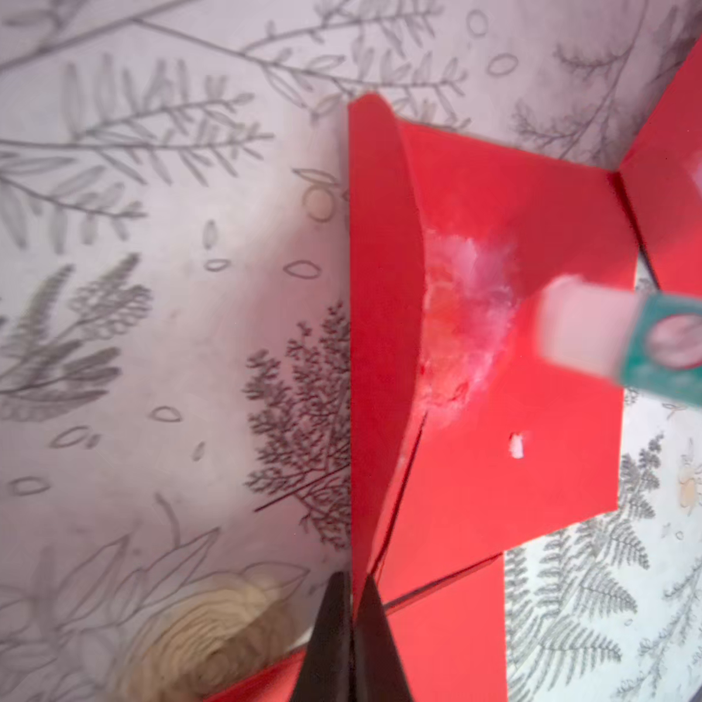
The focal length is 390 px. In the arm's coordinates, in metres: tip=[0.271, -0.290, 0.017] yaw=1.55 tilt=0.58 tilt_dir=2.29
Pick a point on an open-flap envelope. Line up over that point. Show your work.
Open-flap envelope: pixel (514, 217)
Going straight down, the gripper lands at: (353, 574)
Gap right in the picture ≈ 0.041 m
Gap up in the picture ≈ 0.085 m
Picture right, in the arm's axes = (cos(yaw), sin(yaw)) = (cos(1.55), sin(1.55)) = (0.021, 1.000)
Picture up, in the arm's axes = (-sin(yaw), cos(yaw)) = (-1.000, 0.021)
Move = gap right * picture right + gap up * picture up = 0.041 * (0.021, 1.000) + 0.085 * (-1.000, 0.021) = (-0.084, 0.043) m
Goal = tip + move = (0.271, -0.290) + (-0.084, 0.043) = (0.187, -0.247) m
Length of the move = sqrt((-0.084)^2 + 0.043^2) = 0.094 m
Already lined up (within 0.02 m)? 0.094 >= 0.02, so no
